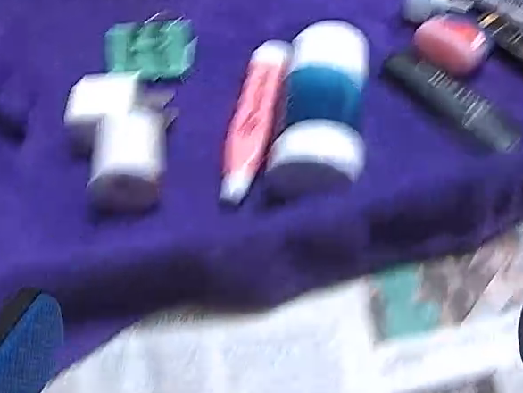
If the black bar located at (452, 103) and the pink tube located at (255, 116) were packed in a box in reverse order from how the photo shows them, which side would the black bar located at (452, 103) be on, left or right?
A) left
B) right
A
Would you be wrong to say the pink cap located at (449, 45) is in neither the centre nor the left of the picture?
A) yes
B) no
B
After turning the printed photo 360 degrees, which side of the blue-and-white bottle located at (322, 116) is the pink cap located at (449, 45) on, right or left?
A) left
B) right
B
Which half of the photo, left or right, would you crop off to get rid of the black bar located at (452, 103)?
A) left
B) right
B
